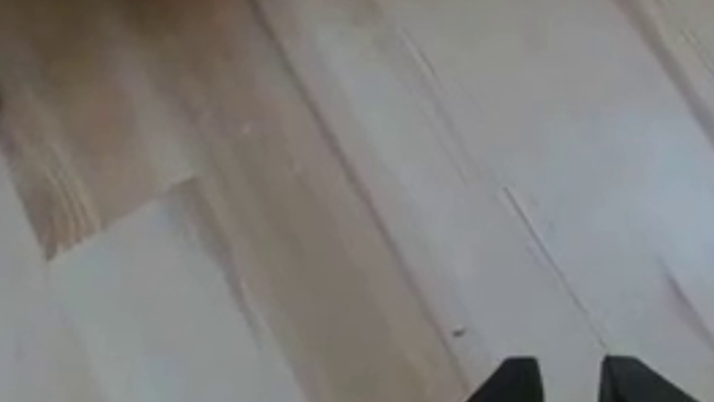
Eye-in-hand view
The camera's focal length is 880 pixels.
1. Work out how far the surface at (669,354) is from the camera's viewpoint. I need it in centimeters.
It's roughly 18.8 cm from the lens.
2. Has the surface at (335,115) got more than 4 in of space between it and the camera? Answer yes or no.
yes
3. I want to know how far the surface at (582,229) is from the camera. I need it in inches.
It's 7.9 in away.
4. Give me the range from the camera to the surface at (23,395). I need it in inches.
Approximately 8.9 in.
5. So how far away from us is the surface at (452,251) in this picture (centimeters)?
The depth is 20.8 cm.
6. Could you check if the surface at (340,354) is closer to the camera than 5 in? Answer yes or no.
no
